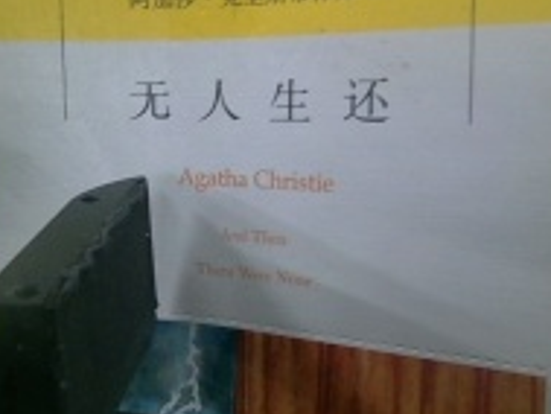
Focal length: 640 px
Depth-wise, which is further back, the surface at [298, 13] or the surface at [48, 150]? Answer in JSON.
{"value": "surface at [48, 150]"}
Tell me the distance from the camera to the surface at [435, 397]. Use inches. Answer in JSON.
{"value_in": 3.4}
The surface at [74, 94] is how far from the camera (inches)? Answer in JSON.
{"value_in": 4.1}
Depth to the surface at [161, 106], please. Use inches. Answer in JSON.
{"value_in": 3.8}
Please tell me the depth of the surface at [354, 284] as seen from the camera. Use inches. Answer in JSON.
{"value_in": 3.5}
The surface at [167, 33]: more than 9 inches from the lens or not? Answer in JSON.
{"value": false}
How far is the surface at [48, 150] located from the surface at [167, 33] (inches)? Answer in JSON.
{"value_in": 1.1}
Determine the distance from the surface at [354, 284] to the surface at [298, 13]. Use inches. Answer in JSON.
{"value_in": 1.5}
